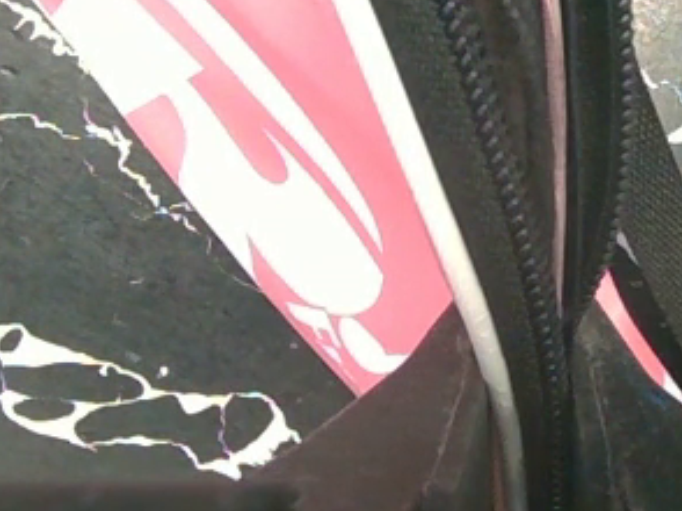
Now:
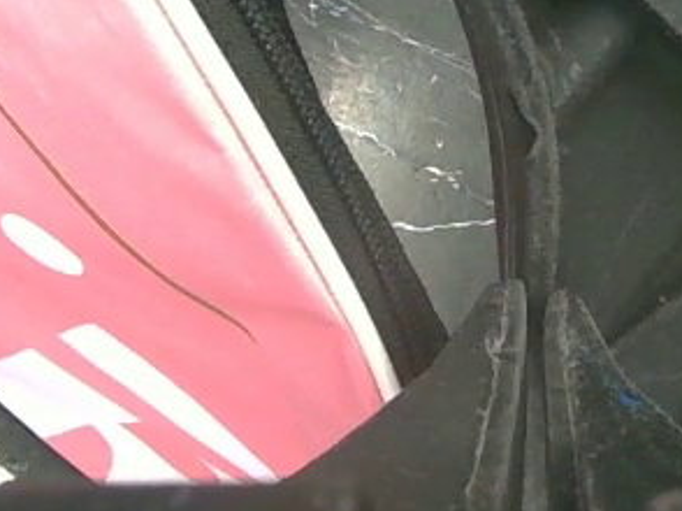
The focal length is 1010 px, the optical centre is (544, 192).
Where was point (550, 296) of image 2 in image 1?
moved
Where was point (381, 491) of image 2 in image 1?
on the gripper
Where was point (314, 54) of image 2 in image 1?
out of view
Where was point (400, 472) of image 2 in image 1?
on the gripper
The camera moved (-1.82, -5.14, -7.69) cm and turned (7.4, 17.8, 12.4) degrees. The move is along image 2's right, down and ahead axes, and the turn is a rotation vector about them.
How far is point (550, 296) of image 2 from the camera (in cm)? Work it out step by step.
Same point in image 1: it moved, so can't triangulate
Estimated depth ≈ 13.8 cm
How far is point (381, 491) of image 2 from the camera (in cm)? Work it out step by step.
Same point in image 1: it moves with the camera, so can't triangulate
Estimated depth ≈ 7.7 cm
